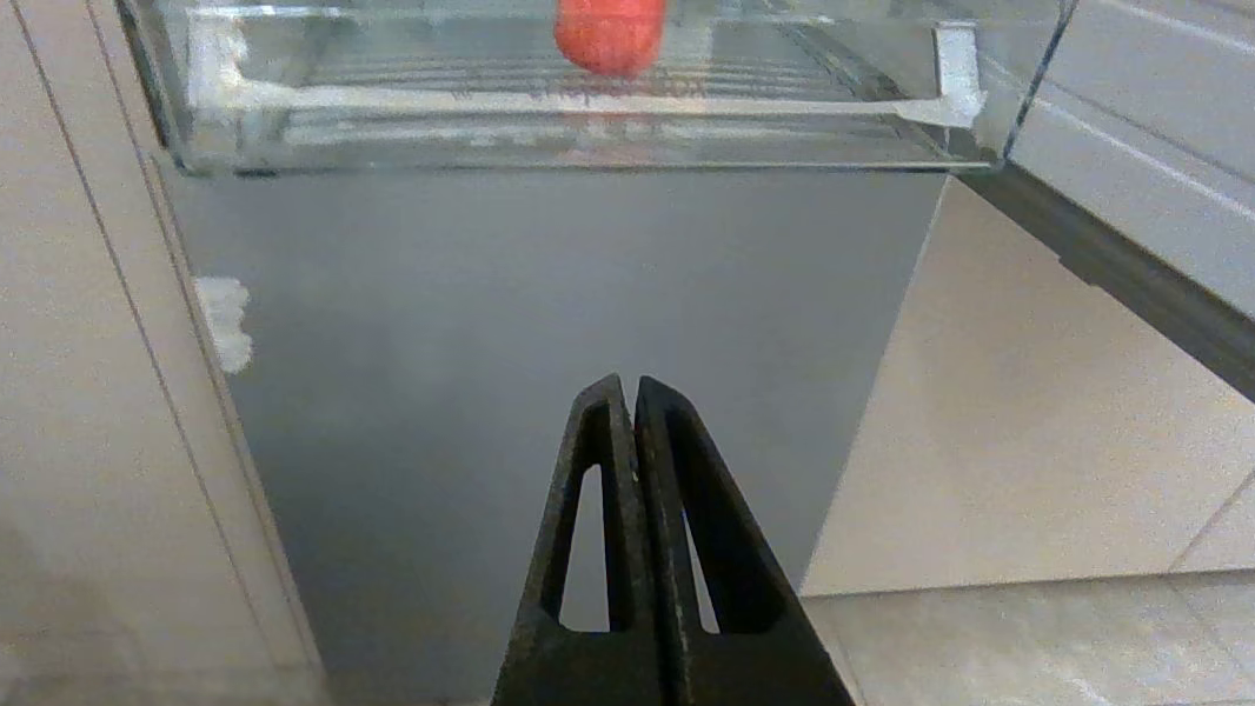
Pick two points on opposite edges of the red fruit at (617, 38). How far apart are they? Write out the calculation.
True size ≈ 6.3 cm
Opposite edges: (556, 38), (661, 38)
Size in the image = 661 - 556 = 105 px
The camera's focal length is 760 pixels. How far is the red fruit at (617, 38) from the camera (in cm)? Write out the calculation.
Distance from the camera = focal length * true size / size in the image = 760 * 6.3 / 105 = 45.6 cm
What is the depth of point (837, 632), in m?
1.135
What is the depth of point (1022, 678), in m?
1.086
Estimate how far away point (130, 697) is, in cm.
106.8
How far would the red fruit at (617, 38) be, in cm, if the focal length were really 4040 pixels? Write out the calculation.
Distance from the camera = focal length * true size / size in the image = 4040 * 6.3 / 105 = 242.4 cm
